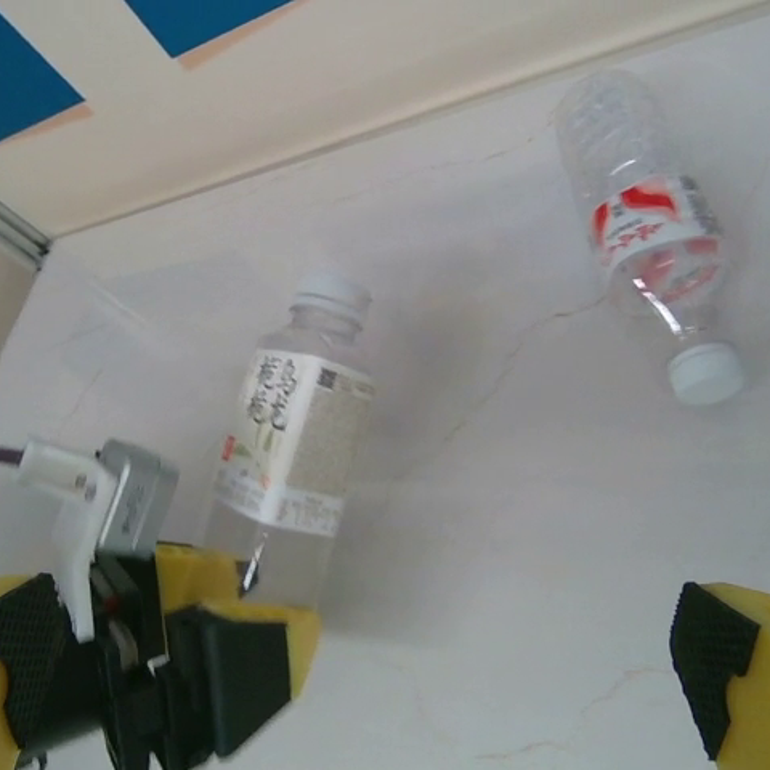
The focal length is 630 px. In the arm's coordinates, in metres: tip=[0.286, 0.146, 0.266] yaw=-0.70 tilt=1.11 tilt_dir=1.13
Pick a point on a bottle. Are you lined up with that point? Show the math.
Bottle: at (652, 225)
Spot straight below the gripper: (622, 732)
Error right in the picture ≈ 0.073 m
Error up in the picture ≈ 0.225 m
Picture right, in the arm's axes = (cos(yaw), sin(yaw)) = (cos(-0.70), sin(-0.70)) = (0.765, -0.644)
Picture up, in the arm's axes = (-sin(yaw), cos(yaw)) = (0.644, 0.765)
Move = error right * picture right + error up * picture up = 0.073 * (0.765, -0.644) + 0.225 * (0.644, 0.765) = (0.201, 0.125) m
New position = tip + move = (0.286, 0.146) + (0.201, 0.125) = (0.487, 0.271) m
Distance to move = sqrt(0.201^2 + 0.125^2) = 0.237 m
Lined up (within 0.02 m)? 0.237 >= 0.02, so no
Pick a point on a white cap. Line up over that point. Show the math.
White cap: at (705, 372)
Spot straight below the gripper: (622, 732)
Error right in the picture ≈ 0.076 m
Error up in the picture ≈ 0.145 m
Picture right, in the arm's axes = (cos(yaw), sin(yaw)) = (cos(-0.70), sin(-0.70)) = (0.765, -0.644)
Picture up, in the arm's axes = (-sin(yaw), cos(yaw)) = (0.644, 0.765)
Move = error right * picture right + error up * picture up = 0.076 * (0.765, -0.644) + 0.145 * (0.644, 0.765) = (0.152, 0.062) m
New position = tip + move = (0.286, 0.146) + (0.152, 0.062) = (0.438, 0.208) m
Distance to move = sqrt(0.152^2 + 0.062^2) = 0.164 m
Lined up before moving (within 0.02 m)? 0.164 >= 0.02, so no
